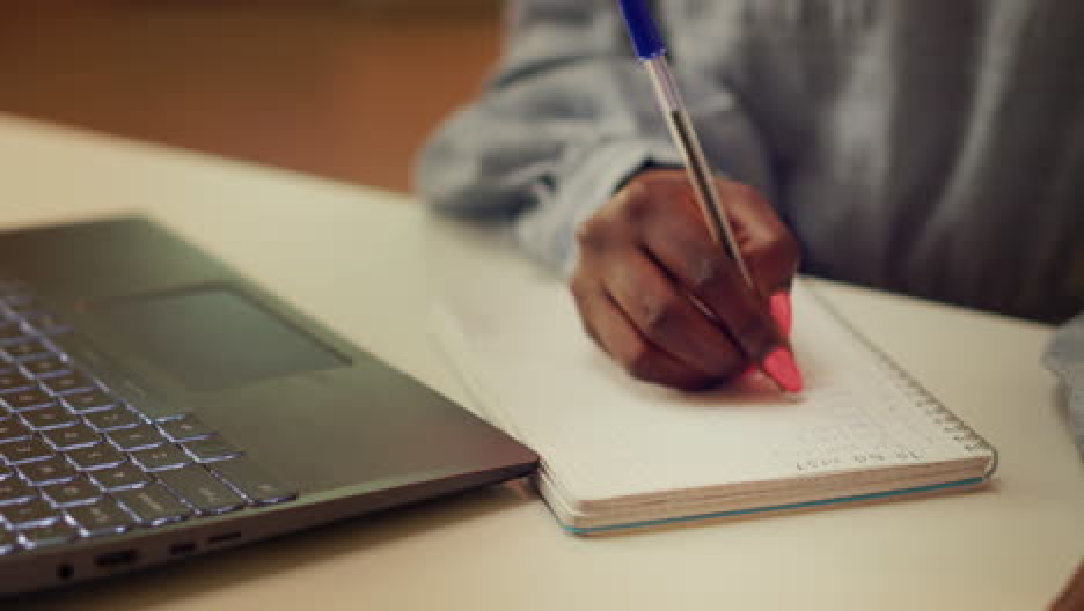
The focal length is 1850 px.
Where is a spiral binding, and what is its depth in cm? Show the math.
Pixel: (920, 394)
Edges: (809, 290), (997, 468)
Size in pixels = √((997 - 809)² + (468 - 290)²) = 259 px
Actual size ≈ 8.2 cm
Depth = focal length · actual size / size in pixels = 1850 · 8.2 / 259 = 58.6 cm
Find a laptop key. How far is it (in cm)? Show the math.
Pixel: (253, 480)
Edges: (211, 464), (290, 498)
Size in pixels = √((290 - 211)² + (498 - 464)²) = 86 px
Actual size ≈ 2.4 cm
Depth = focal length · actual size / size in pixels = 1850 · 2.4 / 86 = 51.6 cm
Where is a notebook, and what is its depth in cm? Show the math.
Pixel: (698, 433)
Edges: (462, 378), (994, 466)
Size in pixels = √((994 - 462)² + (466 - 378)²) = 539 px
Actual size ≈ 16.9 cm
Depth = focal length · actual size / size in pixels = 1850 · 16.9 / 539 = 58.0 cm
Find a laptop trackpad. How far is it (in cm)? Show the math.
Pixel: (211, 336)
Edges: (89, 313), (348, 362)
Size in pixels = √((348 - 89)² + (362 - 313)²) = 264 px
Actual size ≈ 9.0 cm
Depth = focal length · actual size / size in pixels = 1850 · 9.0 / 264 = 63.1 cm
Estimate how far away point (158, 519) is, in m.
0.494
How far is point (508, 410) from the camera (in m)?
0.591
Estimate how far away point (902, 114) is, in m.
0.834
